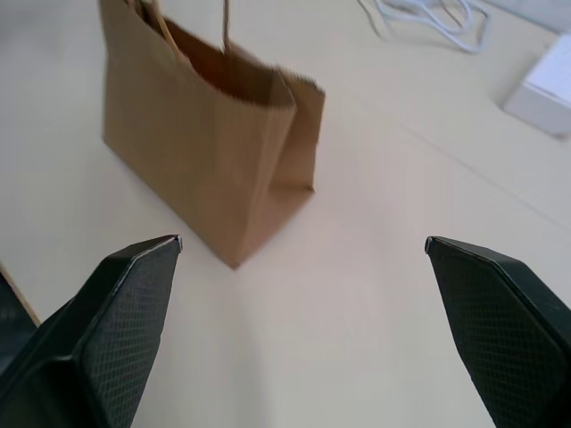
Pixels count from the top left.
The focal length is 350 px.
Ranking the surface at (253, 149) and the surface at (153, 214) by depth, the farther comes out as the surface at (153, 214).
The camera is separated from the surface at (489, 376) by seventy-one millimetres.
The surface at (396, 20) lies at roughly five hundred thirty-five millimetres from the camera.
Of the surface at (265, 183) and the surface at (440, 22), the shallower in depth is the surface at (265, 183).
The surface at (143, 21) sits one hundred ninety-six millimetres from the camera.
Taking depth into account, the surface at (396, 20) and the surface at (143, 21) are four hundred sixty-five millimetres apart.
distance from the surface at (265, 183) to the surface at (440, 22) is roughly five hundred four millimetres
